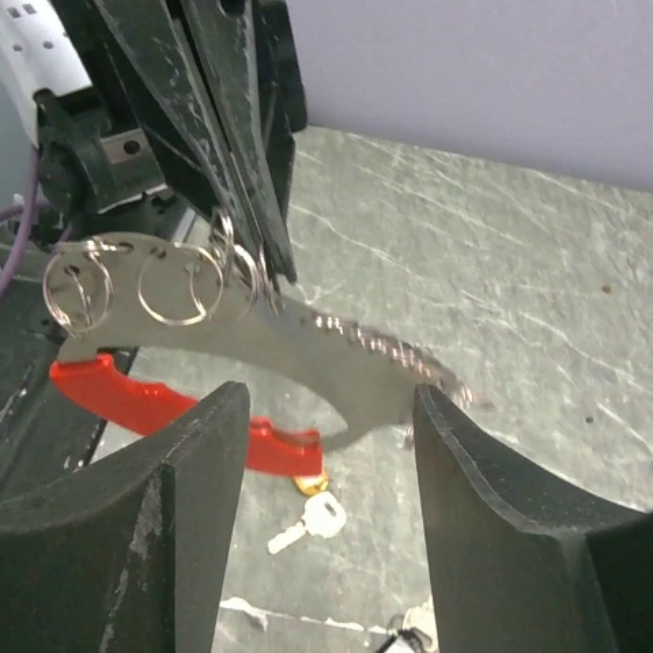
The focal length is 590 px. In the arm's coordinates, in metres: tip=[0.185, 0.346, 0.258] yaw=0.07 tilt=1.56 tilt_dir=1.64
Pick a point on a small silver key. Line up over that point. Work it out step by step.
Small silver key: pixel (321, 523)
Where the gripper would land: (274, 630)
Gap right in the picture ≈ 0.026 m
Gap up in the picture ≈ 0.064 m
Picture right, in the arm's axes = (cos(yaw), sin(yaw)) = (cos(0.07), sin(0.07)) = (0.998, 0.070)
Picture up, in the arm's axes = (-sin(yaw), cos(yaw)) = (-0.070, 0.998)
Move = gap right · picture right + gap up · picture up = 0.026 · (0.998, 0.070) + 0.064 · (-0.070, 0.998) = (0.021, 0.066) m
Goal = tip + move = (0.185, 0.346) + (0.021, 0.066) = (0.206, 0.412) m
Length of the move = √(0.021² + 0.066²) = 0.069 m
Already lined up (within 0.02 m)? 0.069 ≥ 0.02, so no
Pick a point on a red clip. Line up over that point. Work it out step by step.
Red clip: pixel (82, 377)
Where the gripper would land: (274, 630)
Gap right in the picture ≈ -0.074 m
Gap up in the picture ≈ 0.024 m
Picture right, in the arm's axes = (cos(yaw), sin(yaw)) = (cos(0.07), sin(0.07)) = (0.998, 0.070)
Picture up, in the arm's axes = (-sin(yaw), cos(yaw)) = (-0.070, 0.998)
Move = gap right · picture right + gap up · picture up = -0.074 · (0.998, 0.070) + 0.024 · (-0.070, 0.998) = (-0.076, 0.019) m
Goal = tip + move = (0.185, 0.346) + (-0.076, 0.019) = (0.109, 0.365) m
Length of the move = √((-0.076)² + 0.019²) = 0.078 m
Already lined up (within 0.02 m)? 0.078 ≥ 0.02, so no
